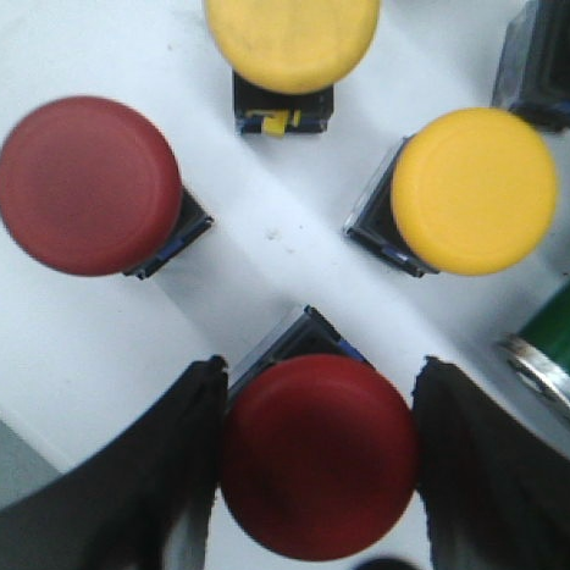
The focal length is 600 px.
If this photo were rotated 90 degrees counterclockwise, would the red button at 89,188 be below or above the yellow button at 474,182? Below
If something is placed just left of the red button at 89,188 in the picture, is it on the side of the red button at 89,188 that faces the yellow button at 474,182? No
